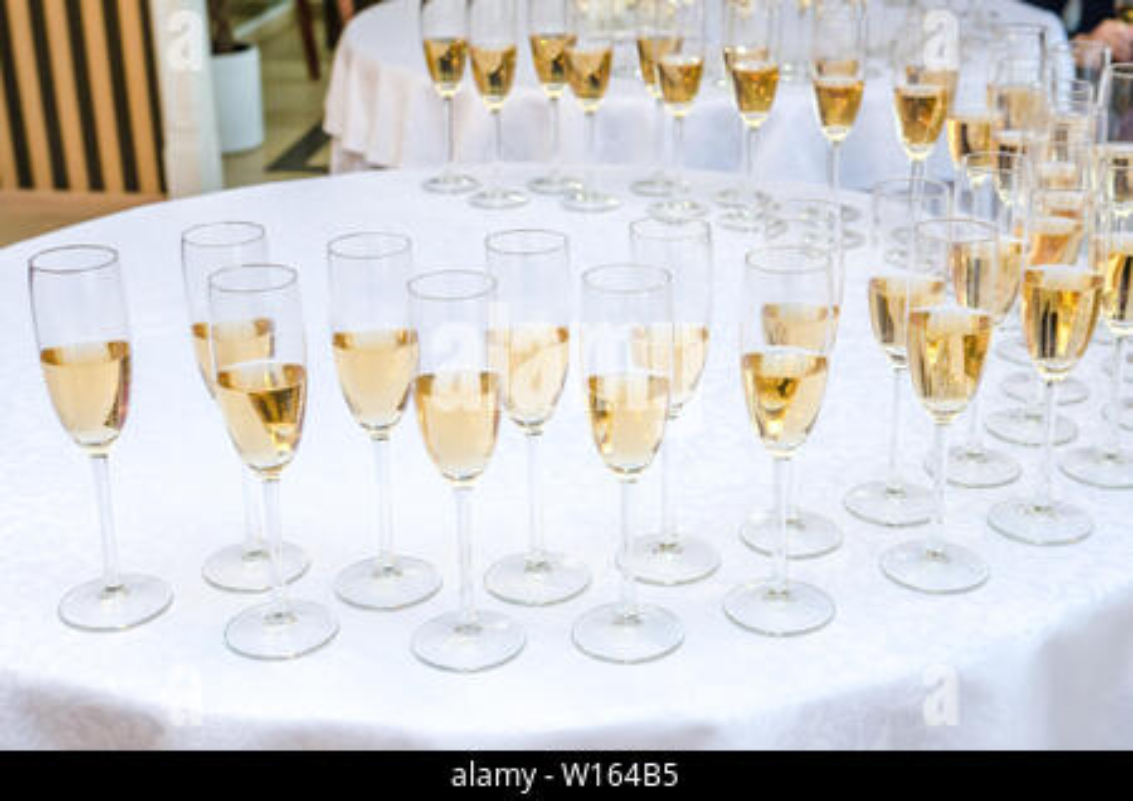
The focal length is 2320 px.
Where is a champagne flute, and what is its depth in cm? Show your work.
Pixel: (459, 447)
Opposite edges: (449, 270), (469, 668)
Size in the image = sqrt((469 - 449)^2 + (668 - 270)^2) = 399 px
True size ≈ 21.4 cm
Distance from the camera = focal length * true size / size in the image = 2320 * 21.4 / 399 = 124.4 cm
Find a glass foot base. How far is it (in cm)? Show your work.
Pixel: (469, 641)
Opposite edges: (414, 646), (524, 638)
Size in the image = sqrt((524 - 414)^2 + (646 - 638)^2) = 110 px
True size ≈ 6.1 cm
Distance from the camera = focal length * true size / size in the image = 2320 * 6.1 / 110 = 128.7 cm
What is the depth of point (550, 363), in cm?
127.0
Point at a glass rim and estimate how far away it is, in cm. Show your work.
Pixel: (74, 250)
Opposite edges: (28, 263), (117, 255)
Size in the image = sqrt((117 - 28)^2 + (263 - 255)^2) = 89 px
True size ≈ 5.4 cm
Distance from the camera = focal length * true size / size in the image = 2320 * 5.4 / 89 = 140.8 cm
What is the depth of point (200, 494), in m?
1.47
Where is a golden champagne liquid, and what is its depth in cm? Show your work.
Pixel: (947, 356)
Opposite edges: (942, 421), (952, 308)
Size in the image = sqrt((952 - 942)^2 + (421 - 308)^2) = 113 px
True size ≈ 6.5 cm
Distance from the camera = focal length * true size / size in the image = 2320 * 6.5 / 113 = 133.5 cm
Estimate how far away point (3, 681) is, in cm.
126.2
